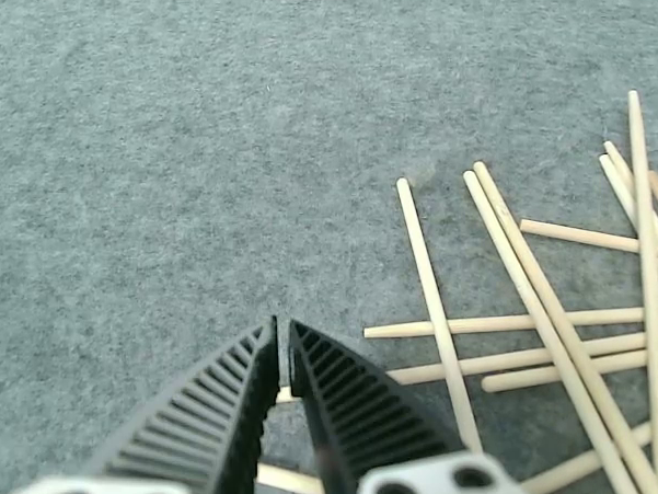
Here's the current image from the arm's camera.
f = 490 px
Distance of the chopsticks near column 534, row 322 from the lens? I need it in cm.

18.0 cm

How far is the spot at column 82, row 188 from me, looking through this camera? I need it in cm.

23.5 cm

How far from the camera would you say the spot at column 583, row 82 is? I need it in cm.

25.4 cm

